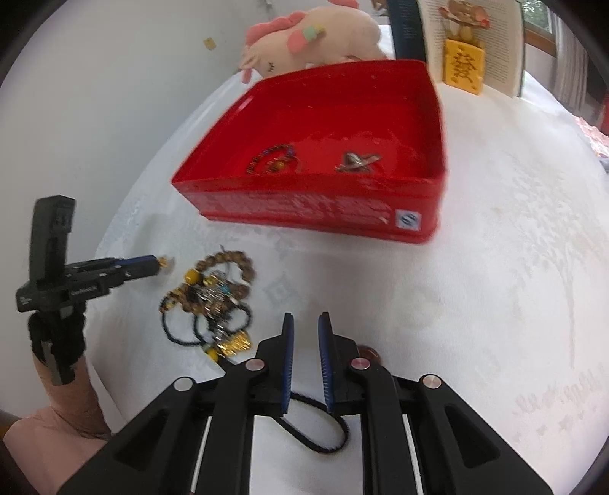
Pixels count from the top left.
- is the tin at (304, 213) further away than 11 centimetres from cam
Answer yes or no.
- yes
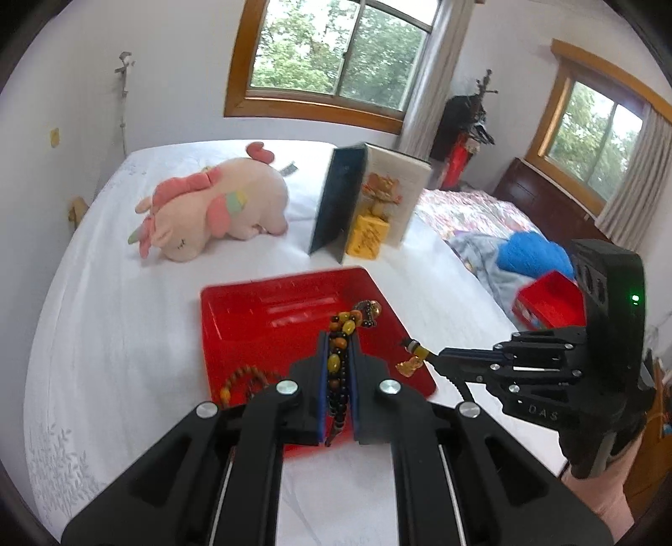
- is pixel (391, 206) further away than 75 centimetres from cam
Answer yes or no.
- no
